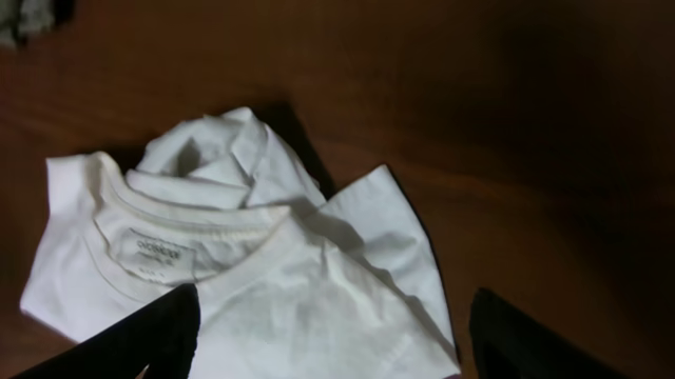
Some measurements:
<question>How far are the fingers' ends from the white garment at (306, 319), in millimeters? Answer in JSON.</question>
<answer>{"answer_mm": 172}</answer>
